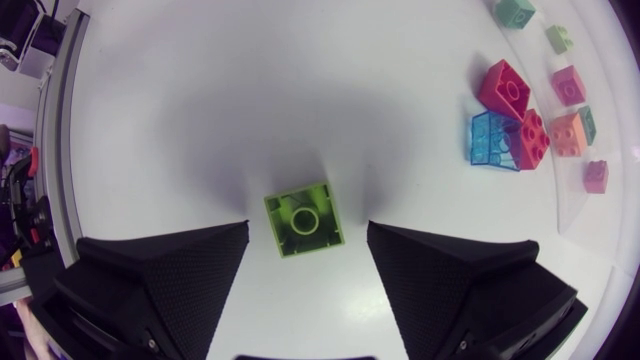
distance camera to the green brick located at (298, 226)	0.10m.
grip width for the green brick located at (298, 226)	0.03m.
